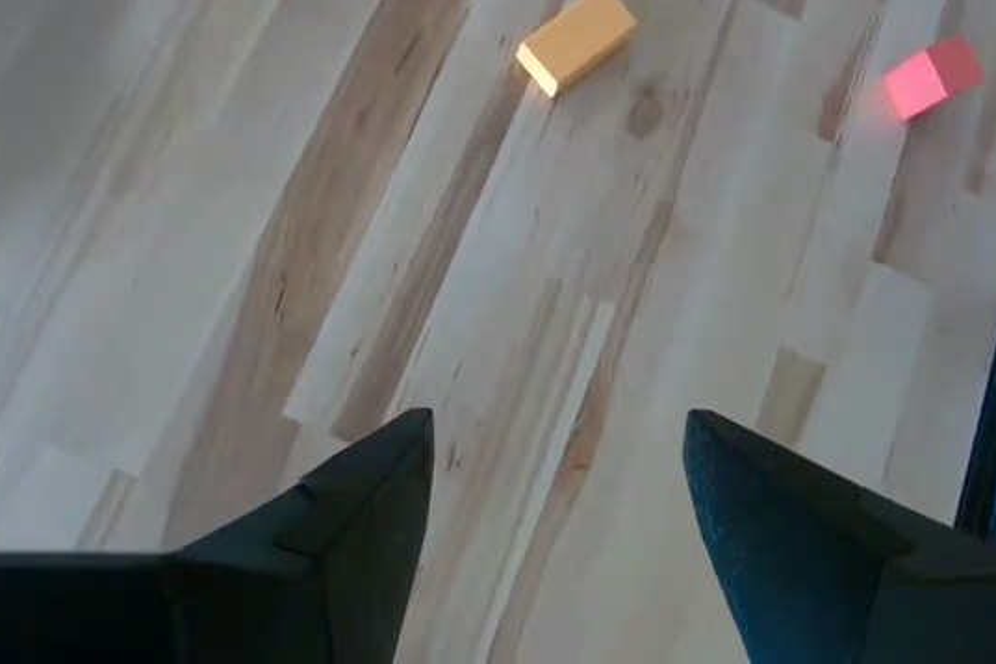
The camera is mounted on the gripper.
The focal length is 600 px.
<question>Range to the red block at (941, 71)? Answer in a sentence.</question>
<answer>Measured from the camera, the red block at (941, 71) is 33 cm away.</answer>
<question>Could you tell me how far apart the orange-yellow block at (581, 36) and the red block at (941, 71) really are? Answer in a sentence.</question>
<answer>The Euclidean distance from the orange-yellow block at (581, 36) to the red block at (941, 71) measures 20 cm.</answer>
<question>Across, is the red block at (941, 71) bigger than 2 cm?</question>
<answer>yes</answer>
